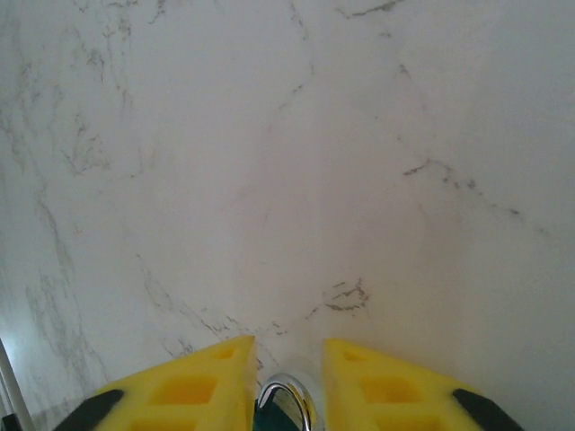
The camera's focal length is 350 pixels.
Operator: Need depth of the spot at pixel 521,218 from the camera. Measure in inches. Format: JSON
Robot: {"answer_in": 2.6}
Operator: how far is the spot at pixel 30,306 from the spot at pixel 243,415 in real life
Measure in inches. Format: JSON
Robot: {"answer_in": 12.5}
Operator: Tell me the distance from the camera to the spot at pixel 243,415. Measure in inches. Format: JSON
Robot: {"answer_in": 3.0}
